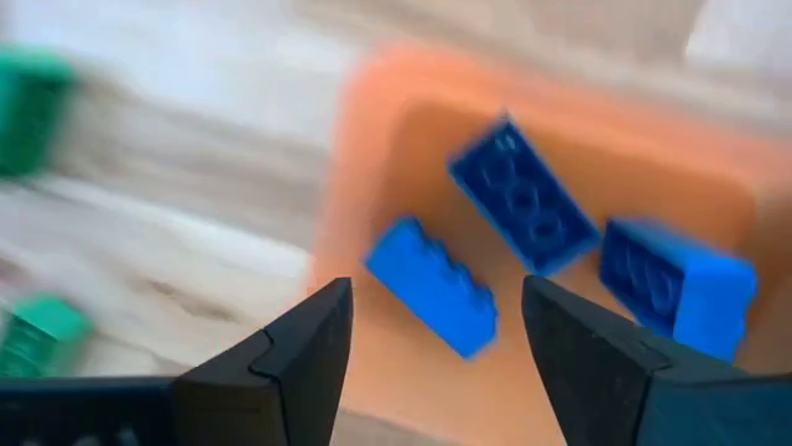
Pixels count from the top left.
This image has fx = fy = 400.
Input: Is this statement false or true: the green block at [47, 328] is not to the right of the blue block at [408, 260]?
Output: True
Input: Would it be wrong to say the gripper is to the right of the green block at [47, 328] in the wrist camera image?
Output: No
